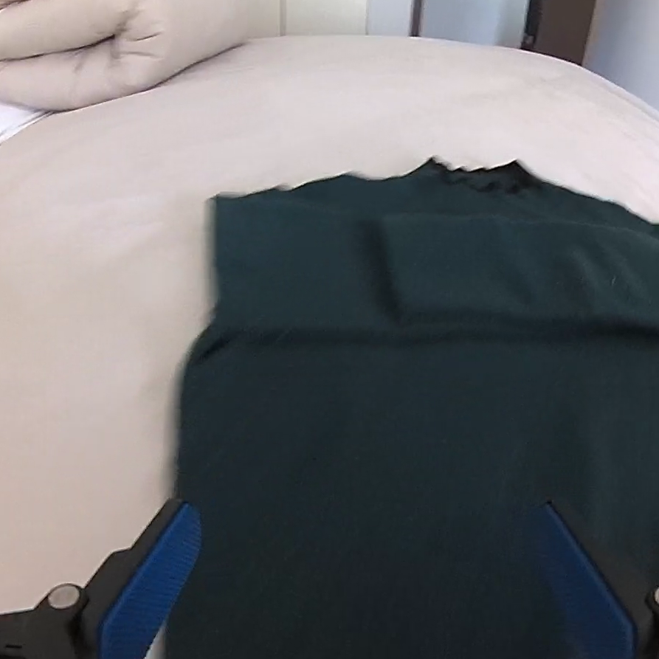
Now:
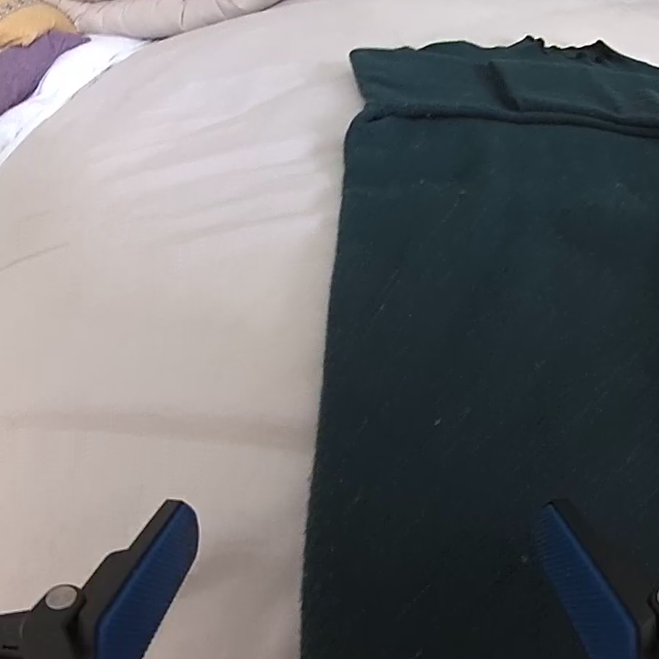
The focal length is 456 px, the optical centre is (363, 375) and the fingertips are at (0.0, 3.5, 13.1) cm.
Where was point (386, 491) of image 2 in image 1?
out of view
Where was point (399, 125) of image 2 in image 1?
[243, 364]
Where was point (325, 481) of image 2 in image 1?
out of view
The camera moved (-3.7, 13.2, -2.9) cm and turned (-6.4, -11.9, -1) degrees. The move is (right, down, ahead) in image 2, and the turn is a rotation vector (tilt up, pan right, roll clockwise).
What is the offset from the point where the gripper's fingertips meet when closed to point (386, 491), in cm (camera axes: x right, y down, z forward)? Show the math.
In image 1: out of view, so can't triangulate
Estimated depth ≈ 14.3 cm
Right of the camera = (x - centre x) · depth / focal length = (386 - 363) · 14.3 / 456 = 0.7 cm
Down from the camera = (y - centre y) · depth / focal length = (491 - 375) · 14.3 / 456 = 3.6 cm
Offset = (right, down, depth) - fingertips = (0.7, 3.6, 14.3) - (0.0, 3.5, 13.1) = (0.7, 0.1, 1.2) cm
Would the fingertips close on that exact spot? maybe
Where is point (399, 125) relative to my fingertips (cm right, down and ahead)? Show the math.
In image 1: (243, 364)
Lens distortion: too large to triangulate
Estimated depth ≈ 27.1 cm
Right of the camera ≈ 2.4 cm
Down from the camera ≈ -16.7 cm
Offset = (right, down, depth) - fingertips = (2.4, -16.7, 27.1) - (0.0, 3.5, 13.1) = (2.4, -20.2, 14.0) cm
Would the fingertips close on that exact spot? no
